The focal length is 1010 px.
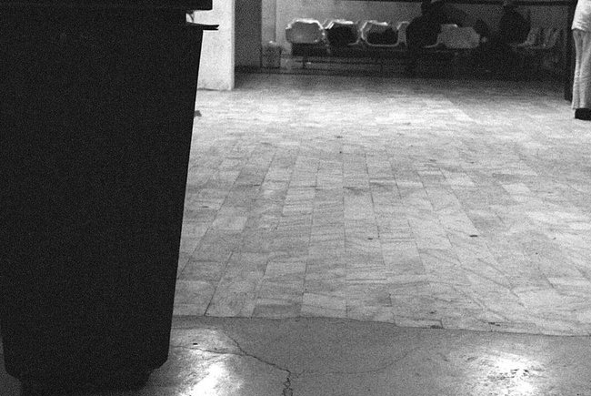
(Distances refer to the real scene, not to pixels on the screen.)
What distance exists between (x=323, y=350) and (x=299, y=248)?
1211 millimetres

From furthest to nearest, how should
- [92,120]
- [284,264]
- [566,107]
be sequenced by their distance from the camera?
[566,107], [284,264], [92,120]

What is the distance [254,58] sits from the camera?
47.6 feet

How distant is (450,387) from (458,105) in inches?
295

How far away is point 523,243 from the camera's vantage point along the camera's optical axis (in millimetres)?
3941

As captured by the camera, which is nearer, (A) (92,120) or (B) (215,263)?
(A) (92,120)

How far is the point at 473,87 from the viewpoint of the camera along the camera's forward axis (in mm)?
11740

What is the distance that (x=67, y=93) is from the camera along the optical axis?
2148mm

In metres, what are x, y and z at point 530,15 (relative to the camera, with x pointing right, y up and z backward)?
(4.18, 3.23, -17.57)

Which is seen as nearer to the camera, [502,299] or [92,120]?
[92,120]

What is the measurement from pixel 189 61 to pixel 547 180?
11.9ft

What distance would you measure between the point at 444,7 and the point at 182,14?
13.1 metres

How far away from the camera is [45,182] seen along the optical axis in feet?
7.16

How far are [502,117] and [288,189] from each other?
13.2 ft

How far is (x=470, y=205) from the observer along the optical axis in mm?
4725

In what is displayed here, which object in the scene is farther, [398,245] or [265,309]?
[398,245]

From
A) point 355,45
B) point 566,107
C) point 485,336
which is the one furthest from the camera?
point 355,45

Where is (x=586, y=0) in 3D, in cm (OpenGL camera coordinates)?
(248, 168, -838)

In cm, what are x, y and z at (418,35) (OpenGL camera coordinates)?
(172, 227, -1393)

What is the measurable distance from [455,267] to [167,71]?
1689mm

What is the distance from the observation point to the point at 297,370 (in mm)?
2481

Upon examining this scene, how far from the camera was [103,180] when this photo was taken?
86.4 inches

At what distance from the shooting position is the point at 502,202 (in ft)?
15.8
